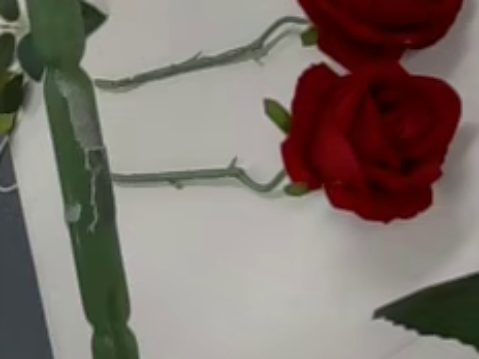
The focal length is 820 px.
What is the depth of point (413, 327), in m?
0.29
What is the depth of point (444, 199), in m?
0.41
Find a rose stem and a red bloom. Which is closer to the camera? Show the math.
Rose stem: pixel (281, 27), depth: about 54.7 cm
Red bloom: pixel (382, 143), depth: about 38.9 cm
Compare the depths: 38.9 < 54.7
Closer to the camera: red bloom
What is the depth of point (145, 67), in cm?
63.2
